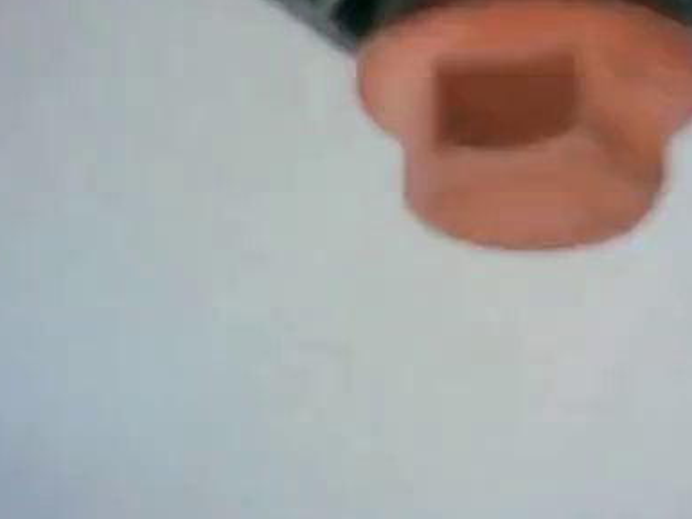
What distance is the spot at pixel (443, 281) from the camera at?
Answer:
approximately 13.2 cm
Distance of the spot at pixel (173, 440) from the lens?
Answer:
approximately 14.5 cm
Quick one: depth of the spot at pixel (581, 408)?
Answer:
approximately 14.1 cm
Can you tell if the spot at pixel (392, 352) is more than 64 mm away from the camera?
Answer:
yes
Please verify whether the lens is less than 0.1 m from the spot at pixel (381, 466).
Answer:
no
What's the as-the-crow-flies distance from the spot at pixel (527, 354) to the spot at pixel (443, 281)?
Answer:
approximately 2.0 cm
